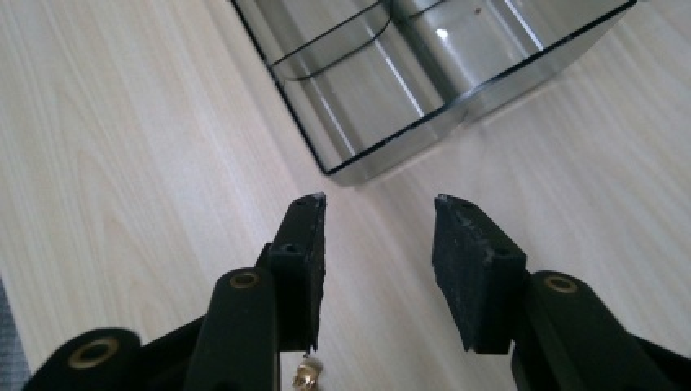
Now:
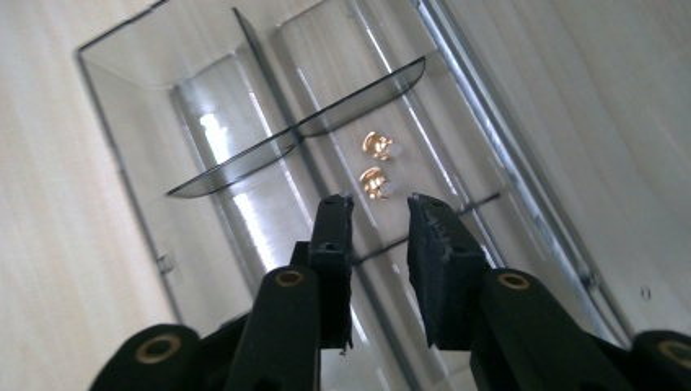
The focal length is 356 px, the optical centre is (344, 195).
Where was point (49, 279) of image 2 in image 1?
[101, 89]
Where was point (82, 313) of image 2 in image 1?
[132, 114]
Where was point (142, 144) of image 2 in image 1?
out of view
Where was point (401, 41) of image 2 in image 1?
out of view
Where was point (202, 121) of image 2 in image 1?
out of view
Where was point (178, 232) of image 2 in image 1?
[223, 33]
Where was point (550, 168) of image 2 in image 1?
out of view
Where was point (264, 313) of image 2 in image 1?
on the gripper
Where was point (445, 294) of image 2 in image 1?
on the gripper
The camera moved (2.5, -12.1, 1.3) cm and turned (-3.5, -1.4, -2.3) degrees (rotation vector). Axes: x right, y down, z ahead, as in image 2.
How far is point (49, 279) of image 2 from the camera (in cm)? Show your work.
Same point in image 1: (101, 89)
Lens distortion: small
Corrected for the turn = (101, 89) rotated by (3.5, 1.4, 2.3) degrees = (113, 57)
Parallax in y = 57 - 279 = -222 px
Pixels from centre = 57 - 195 = -138 px
Depth = (focal length * move down - pixels from centre * move ahead) / parallax = (356 * (-12.1) - (-138) * 1.3) / (-222) = (-4307.6 - (-179.4)) / (-222) = -4128.2 / (-222) = 18.6 cm
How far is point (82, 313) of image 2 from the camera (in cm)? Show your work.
Same point in image 1: (132, 114)
Lens distortion: small
Corrected for the turn = (132, 114) rotated by (3.5, 1.4, 2.3) degrees = (144, 84)
Parallax in y = 84 - 313 = -229 px
Pixels from centre = 84 - 195 = -111 px
Depth = (focal length * move down - pixels from centre * move ahead) / parallax = (356 * (-12.1) - (-111) * 1.3) / (-229) = (-4307.6 - (-144.3)) / (-229) = -4163.3 / (-229) = 18.2 cm
